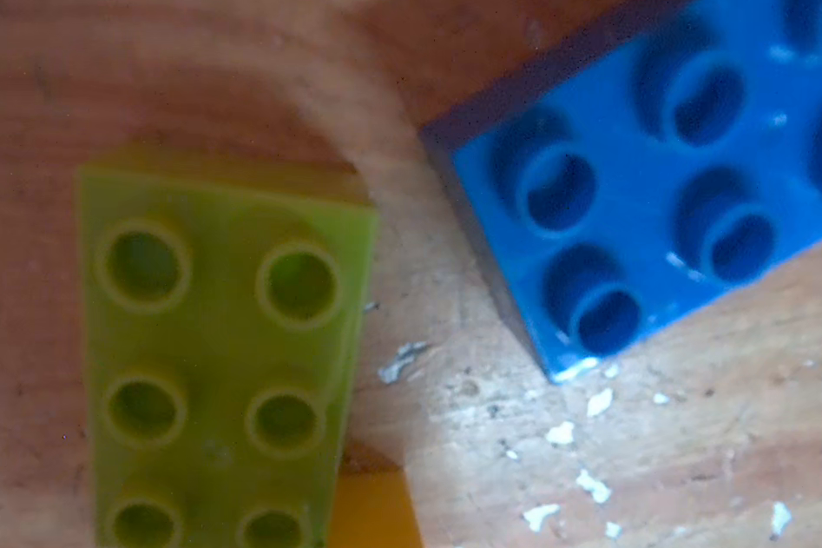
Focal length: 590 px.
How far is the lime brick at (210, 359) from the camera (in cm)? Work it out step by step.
Physical span ≈ 3.1 cm
Endpoints: (85, 343), (351, 377)
Apparent span = √((351 - 85)² + (377 - 343)²) = 268 px
Distance = focal length · physical span / apparent span = 590 · 3.1 / 268 = 6.8 cm
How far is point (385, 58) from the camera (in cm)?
7.5
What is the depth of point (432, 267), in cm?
8.7
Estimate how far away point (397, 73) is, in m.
0.075
